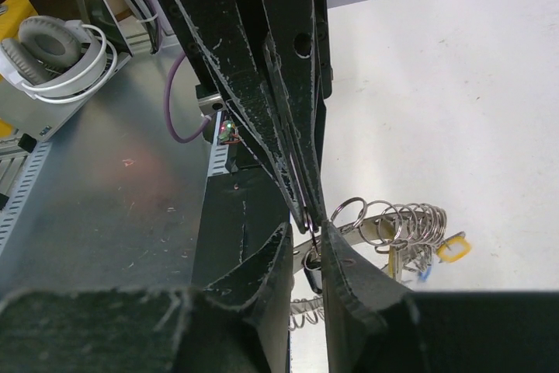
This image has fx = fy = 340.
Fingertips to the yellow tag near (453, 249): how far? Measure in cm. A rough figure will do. 27 cm
